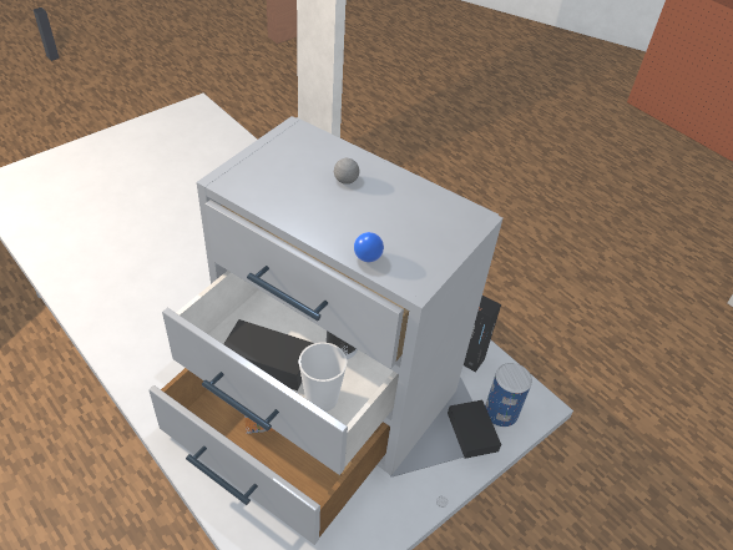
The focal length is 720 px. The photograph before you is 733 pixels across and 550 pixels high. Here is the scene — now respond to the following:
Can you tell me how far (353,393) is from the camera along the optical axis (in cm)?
119.6

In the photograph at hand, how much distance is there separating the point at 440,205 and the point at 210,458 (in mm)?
581

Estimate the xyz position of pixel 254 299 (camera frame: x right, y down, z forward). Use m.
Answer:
(-0.206, 0.046, 1.324)

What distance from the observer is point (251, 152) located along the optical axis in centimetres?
115.4

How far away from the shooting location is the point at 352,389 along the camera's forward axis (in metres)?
1.201

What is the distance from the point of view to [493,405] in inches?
52.62

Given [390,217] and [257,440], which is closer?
[390,217]

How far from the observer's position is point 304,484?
123.5 cm

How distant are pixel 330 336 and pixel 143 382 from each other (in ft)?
1.395

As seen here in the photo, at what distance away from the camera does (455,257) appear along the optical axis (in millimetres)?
1018

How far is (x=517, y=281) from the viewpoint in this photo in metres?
2.501

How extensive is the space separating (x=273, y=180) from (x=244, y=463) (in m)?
0.449

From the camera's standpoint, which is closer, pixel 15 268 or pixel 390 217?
pixel 390 217

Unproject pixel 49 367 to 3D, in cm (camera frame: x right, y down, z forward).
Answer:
(-95.0, 27.6, 213.4)

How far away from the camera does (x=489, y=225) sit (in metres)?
1.069

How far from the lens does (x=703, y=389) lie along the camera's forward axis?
7.314ft

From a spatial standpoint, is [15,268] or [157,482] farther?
[15,268]

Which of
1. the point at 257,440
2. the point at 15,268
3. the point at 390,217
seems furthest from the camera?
the point at 15,268

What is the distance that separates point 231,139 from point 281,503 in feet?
3.614

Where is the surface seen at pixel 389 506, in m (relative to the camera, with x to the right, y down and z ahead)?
(0.040, 0.402, 1.241)

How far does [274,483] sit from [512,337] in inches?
53.98

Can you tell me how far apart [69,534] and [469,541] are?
101.7 centimetres

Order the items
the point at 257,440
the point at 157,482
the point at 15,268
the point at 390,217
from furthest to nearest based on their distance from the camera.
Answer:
the point at 15,268 > the point at 157,482 > the point at 257,440 > the point at 390,217
